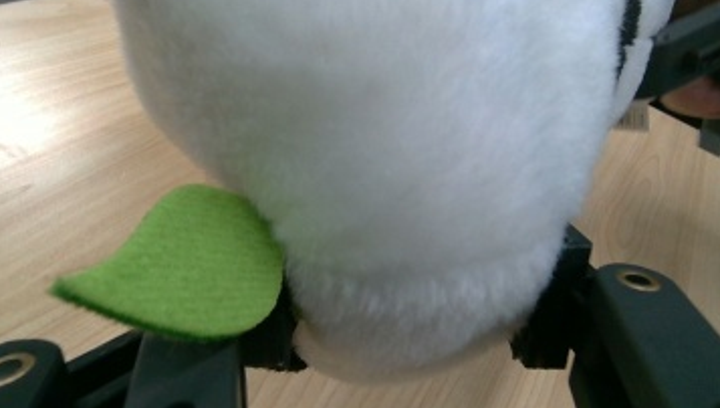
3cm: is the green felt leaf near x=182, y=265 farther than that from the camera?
Yep.

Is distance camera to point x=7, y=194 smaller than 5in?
Nope.

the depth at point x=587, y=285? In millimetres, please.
79mm.

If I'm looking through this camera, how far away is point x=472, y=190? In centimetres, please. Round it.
6cm.

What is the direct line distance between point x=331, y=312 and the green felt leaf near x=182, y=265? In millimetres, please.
25mm.

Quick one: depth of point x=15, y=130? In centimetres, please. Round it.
25cm.

